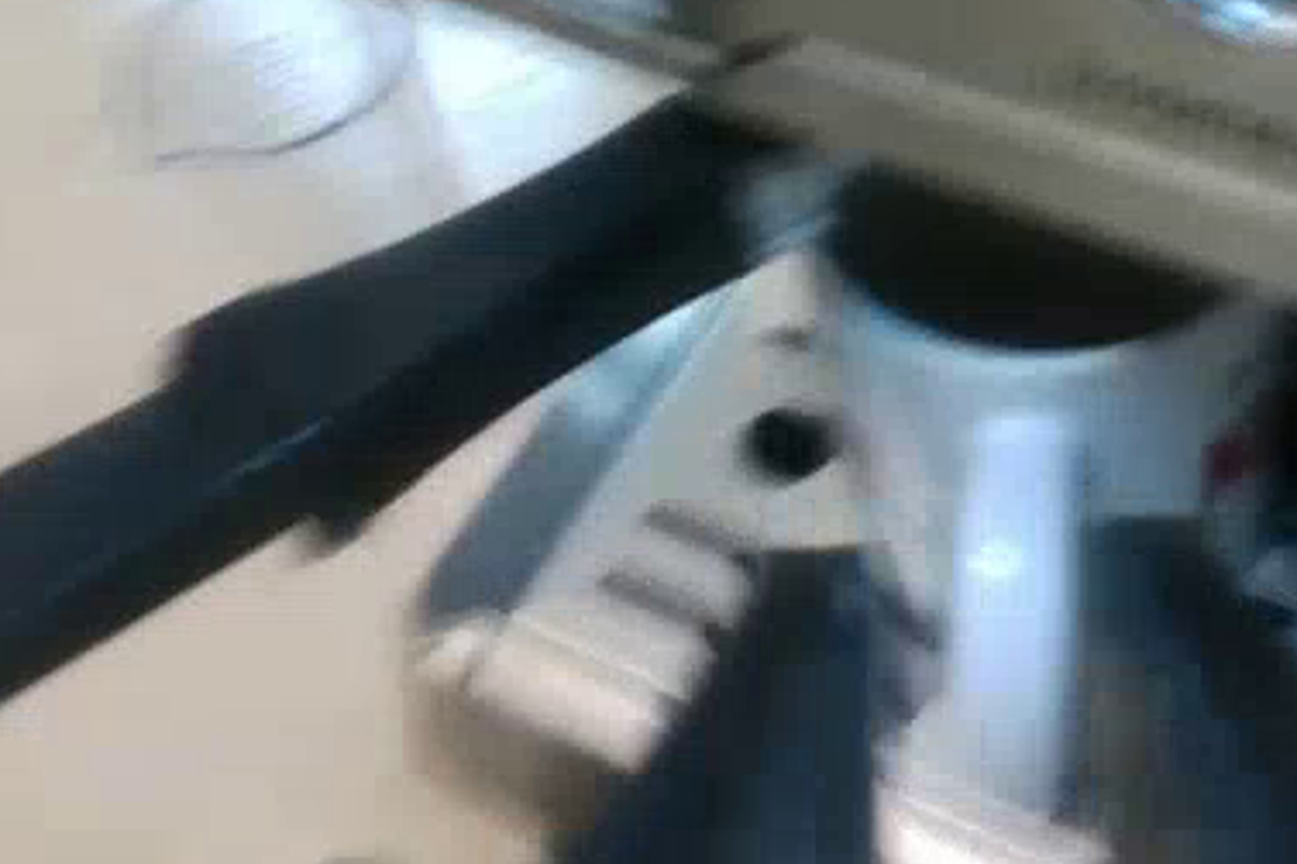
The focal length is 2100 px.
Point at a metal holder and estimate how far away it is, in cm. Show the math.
Pixel: (307, 394)
Endpoints: (263, 291), (375, 515)
Size in pixels = √((375 - 263)² + (515 - 291)²) = 250 px
Actual size ≈ 3.1 cm
Distance = focal length × actual size / size in pixels = 2100 × 3.1 / 250 = 26.0 cm
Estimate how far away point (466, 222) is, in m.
0.265
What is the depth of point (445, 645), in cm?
39.0
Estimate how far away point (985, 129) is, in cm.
22.0
